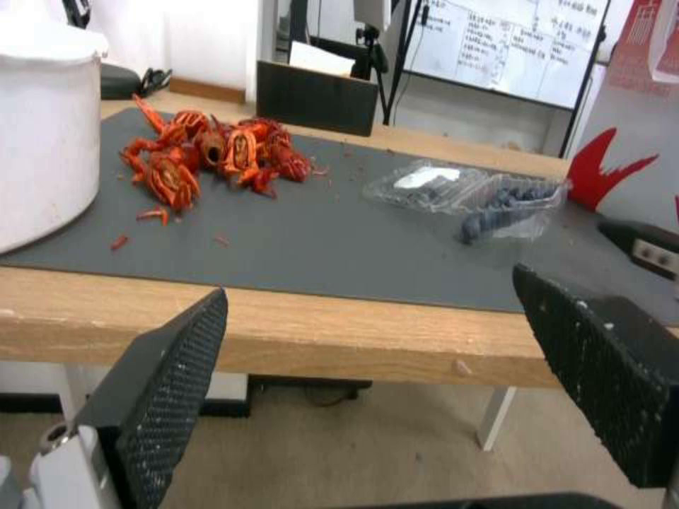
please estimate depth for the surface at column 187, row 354 The surface at column 187, row 354 sits about 9.4 cm away.
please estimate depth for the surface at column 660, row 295 The surface at column 660, row 295 sits about 34.5 cm away.
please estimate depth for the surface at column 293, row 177 The surface at column 293, row 177 sits about 40.8 cm away.
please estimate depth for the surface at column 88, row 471 The surface at column 88, row 471 sits about 6.3 cm away.
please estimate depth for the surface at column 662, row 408 The surface at column 662, row 408 sits about 6.4 cm away.
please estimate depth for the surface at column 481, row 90 The surface at column 481, row 90 sits about 270.9 cm away.
